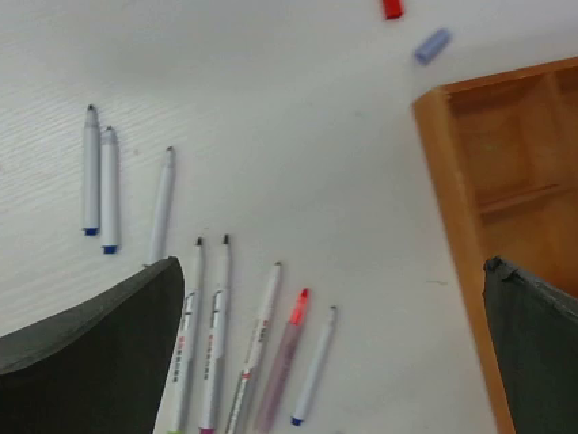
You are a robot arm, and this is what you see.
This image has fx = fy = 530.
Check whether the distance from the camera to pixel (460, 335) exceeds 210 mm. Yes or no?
Yes.
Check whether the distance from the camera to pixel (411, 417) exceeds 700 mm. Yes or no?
No.
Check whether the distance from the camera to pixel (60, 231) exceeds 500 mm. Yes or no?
No.
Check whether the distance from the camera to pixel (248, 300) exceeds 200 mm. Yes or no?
Yes.
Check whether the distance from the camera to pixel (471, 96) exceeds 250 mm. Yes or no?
Yes.
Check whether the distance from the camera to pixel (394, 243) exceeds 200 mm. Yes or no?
Yes.
